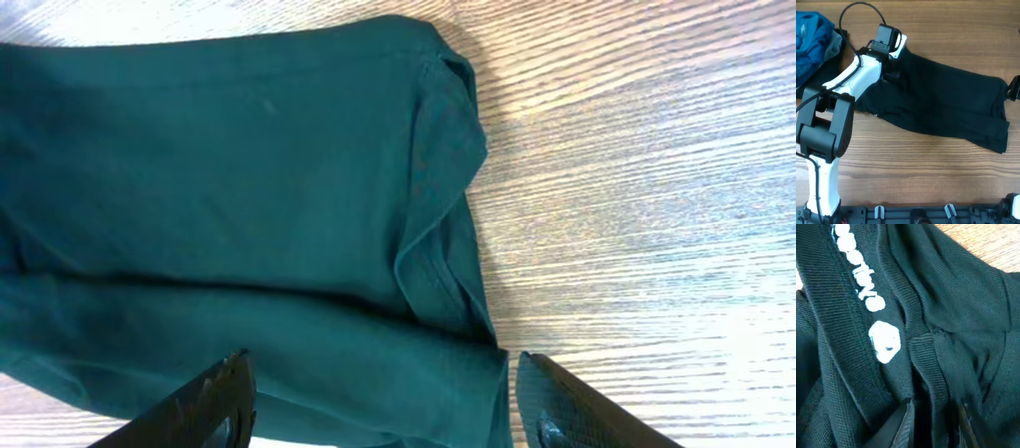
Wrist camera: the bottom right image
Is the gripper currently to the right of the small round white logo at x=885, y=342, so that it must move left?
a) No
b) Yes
b
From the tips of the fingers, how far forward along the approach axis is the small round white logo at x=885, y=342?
1.6 centimeters
